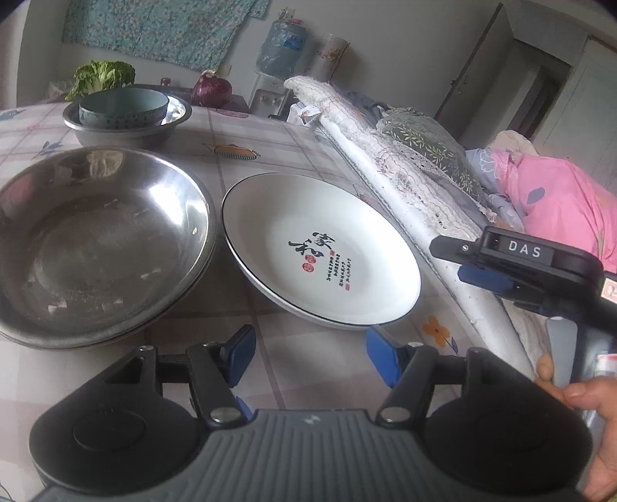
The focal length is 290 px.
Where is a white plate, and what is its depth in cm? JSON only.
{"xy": [316, 248], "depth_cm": 26.1}
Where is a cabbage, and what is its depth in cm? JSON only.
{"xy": [97, 75], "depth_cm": 39.5}
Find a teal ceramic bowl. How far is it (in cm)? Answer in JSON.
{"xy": [127, 107], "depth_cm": 27.6}
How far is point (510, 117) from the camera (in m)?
2.508
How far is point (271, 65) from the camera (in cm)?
154.0
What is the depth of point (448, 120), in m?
2.281
